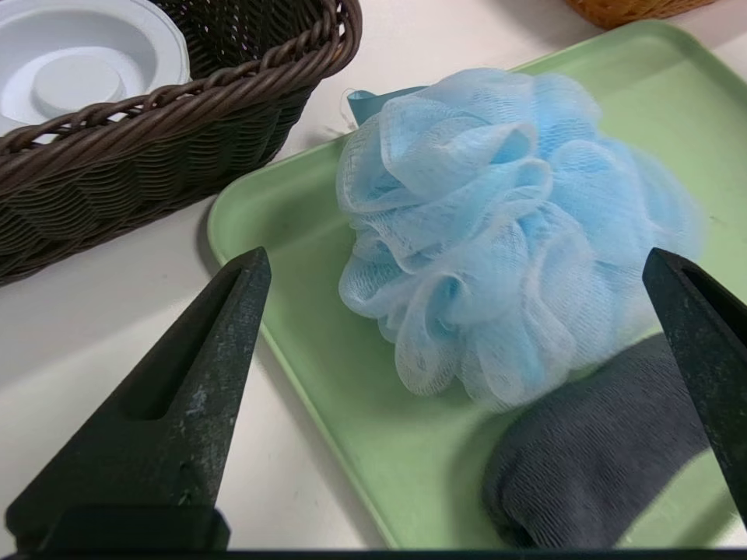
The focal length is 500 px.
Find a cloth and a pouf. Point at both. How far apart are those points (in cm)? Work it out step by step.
Cloth: pixel (588, 459), depth: about 19.1 cm
Pouf: pixel (493, 225), depth: about 16.0 cm
Difference across the image: about 9.5 cm
Depth difference = 19.1 - 16.0 = 3.1 cm
Total distance = sqrt(difference across the image^2 + depth difference^2) = sqrt(9.5^2 + 3.1^2) = 10.0 cm
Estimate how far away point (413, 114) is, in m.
0.17
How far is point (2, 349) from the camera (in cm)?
21.5
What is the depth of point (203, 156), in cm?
21.2
